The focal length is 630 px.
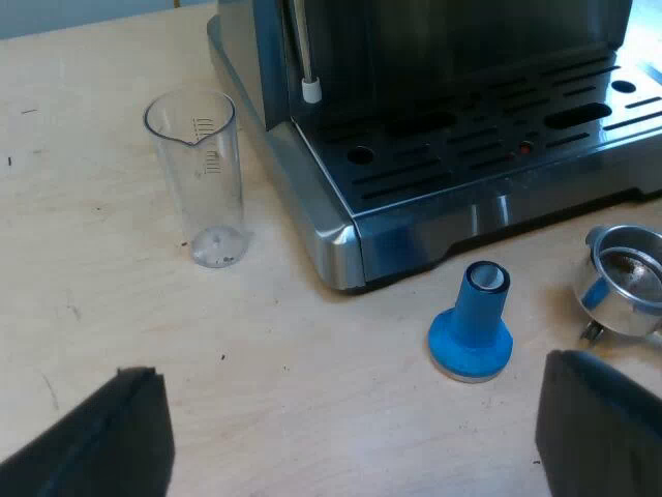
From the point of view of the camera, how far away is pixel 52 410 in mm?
365

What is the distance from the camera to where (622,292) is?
340 millimetres

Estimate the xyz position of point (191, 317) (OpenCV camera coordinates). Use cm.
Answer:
(-9.6, 3.5, 40.9)

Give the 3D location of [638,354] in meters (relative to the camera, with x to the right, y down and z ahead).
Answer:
(0.185, 0.056, 0.392)

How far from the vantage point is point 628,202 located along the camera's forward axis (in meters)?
0.48

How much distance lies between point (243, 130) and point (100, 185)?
0.13 metres

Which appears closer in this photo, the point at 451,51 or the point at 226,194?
the point at 226,194

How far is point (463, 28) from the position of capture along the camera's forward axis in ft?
1.51

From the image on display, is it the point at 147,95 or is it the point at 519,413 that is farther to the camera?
the point at 147,95

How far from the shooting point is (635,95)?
478mm

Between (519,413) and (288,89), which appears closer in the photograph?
(519,413)

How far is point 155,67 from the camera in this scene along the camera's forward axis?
0.61 metres

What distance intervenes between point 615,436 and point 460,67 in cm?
43.5

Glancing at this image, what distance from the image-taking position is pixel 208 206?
0.40m

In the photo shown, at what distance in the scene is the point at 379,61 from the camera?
452 mm

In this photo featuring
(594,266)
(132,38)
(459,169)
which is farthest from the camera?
(132,38)

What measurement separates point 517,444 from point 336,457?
0.331 ft

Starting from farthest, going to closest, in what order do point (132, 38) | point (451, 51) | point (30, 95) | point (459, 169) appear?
point (132, 38) → point (30, 95) → point (451, 51) → point (459, 169)

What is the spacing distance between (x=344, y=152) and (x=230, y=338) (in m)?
0.15

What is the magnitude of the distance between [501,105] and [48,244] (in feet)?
1.13

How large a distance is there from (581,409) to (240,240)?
1.171ft

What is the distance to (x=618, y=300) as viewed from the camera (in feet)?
1.13

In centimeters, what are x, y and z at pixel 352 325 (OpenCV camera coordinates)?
(0.8, 4.0, 40.5)
